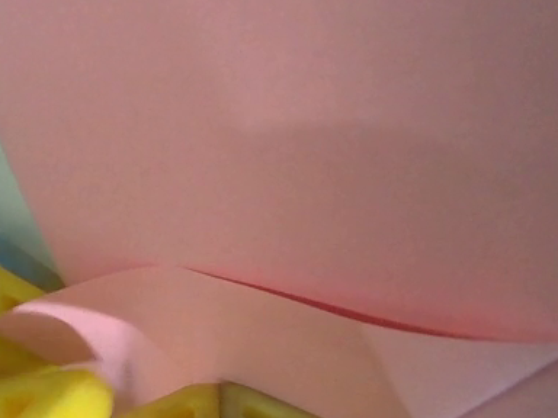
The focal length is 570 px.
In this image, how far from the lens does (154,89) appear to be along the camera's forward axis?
0.276 ft

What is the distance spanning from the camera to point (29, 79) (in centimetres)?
10.0

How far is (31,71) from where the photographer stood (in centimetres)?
9.9

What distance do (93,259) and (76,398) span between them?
27 mm

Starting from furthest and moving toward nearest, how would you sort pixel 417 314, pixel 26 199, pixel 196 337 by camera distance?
1. pixel 26 199
2. pixel 196 337
3. pixel 417 314

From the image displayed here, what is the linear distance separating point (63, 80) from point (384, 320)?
6.5 centimetres

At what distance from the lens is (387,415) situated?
76mm

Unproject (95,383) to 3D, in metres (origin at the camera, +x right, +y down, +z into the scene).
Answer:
(-0.032, 0.031, 0.097)

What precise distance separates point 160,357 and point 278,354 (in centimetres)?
2.9

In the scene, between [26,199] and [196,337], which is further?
[26,199]

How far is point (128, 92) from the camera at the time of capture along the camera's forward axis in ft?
0.29

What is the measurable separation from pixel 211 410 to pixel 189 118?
42mm

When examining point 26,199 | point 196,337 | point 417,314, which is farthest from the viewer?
point 26,199

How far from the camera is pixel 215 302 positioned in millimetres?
88

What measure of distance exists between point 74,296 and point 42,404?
20mm

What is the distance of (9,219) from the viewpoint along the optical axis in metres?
0.12

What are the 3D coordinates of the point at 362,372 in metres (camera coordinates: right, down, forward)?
(0.011, 0.022, 0.077)

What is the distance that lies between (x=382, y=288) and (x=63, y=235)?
0.07 meters

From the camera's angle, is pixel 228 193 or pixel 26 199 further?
pixel 26 199

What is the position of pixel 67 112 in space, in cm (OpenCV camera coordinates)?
(-3.7, -1.7, 9.7)

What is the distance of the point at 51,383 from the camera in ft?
0.30

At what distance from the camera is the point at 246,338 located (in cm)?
8.7
